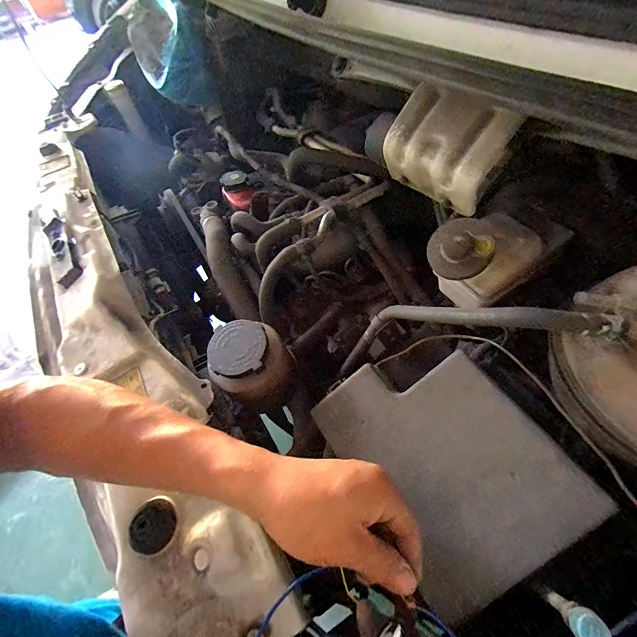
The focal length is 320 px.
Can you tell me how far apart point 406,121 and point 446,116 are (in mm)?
40

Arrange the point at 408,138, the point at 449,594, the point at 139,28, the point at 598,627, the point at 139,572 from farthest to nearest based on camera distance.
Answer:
the point at 139,28
the point at 408,138
the point at 139,572
the point at 449,594
the point at 598,627

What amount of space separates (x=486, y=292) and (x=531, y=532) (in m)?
0.211

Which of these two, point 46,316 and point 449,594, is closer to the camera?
point 449,594

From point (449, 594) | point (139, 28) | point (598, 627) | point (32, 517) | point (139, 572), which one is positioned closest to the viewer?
point (598, 627)

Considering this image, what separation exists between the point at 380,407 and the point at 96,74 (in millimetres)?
1368

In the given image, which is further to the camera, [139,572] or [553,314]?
[139,572]

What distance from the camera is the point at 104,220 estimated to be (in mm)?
580

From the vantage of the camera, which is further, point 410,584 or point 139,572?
point 139,572

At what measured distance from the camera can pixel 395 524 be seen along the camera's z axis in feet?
0.755

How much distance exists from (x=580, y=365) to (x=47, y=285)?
72.7 cm

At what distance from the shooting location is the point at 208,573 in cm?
26.9

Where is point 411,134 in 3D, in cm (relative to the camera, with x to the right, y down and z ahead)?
(9.7, -19.0, 33.0)

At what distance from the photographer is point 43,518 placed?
52.56 inches

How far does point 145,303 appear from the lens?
533 mm

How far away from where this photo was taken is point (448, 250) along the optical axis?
11.57 inches

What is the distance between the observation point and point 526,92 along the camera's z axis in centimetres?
21.0

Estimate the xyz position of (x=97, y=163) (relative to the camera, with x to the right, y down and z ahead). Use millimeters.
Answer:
(-581, -409, 843)

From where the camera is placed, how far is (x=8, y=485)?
50.79 inches

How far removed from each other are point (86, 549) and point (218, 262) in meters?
1.522

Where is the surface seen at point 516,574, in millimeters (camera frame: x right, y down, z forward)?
(153, 197, 249)

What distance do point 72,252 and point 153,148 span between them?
0.543m

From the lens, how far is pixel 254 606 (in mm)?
265
